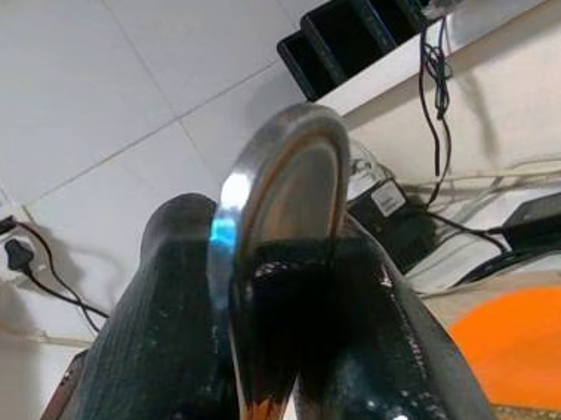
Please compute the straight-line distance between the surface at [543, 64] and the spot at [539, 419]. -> Looks like 0.341 m.
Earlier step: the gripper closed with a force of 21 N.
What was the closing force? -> 21 N
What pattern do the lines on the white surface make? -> Grid
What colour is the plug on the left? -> Black
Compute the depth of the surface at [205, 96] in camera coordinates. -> Around 0.908 m.
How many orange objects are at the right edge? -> There is one orange object at the right edge.
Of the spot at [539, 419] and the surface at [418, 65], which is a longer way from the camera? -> The farther one is the surface at [418, 65].
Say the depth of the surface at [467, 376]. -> That's 0.065 m.
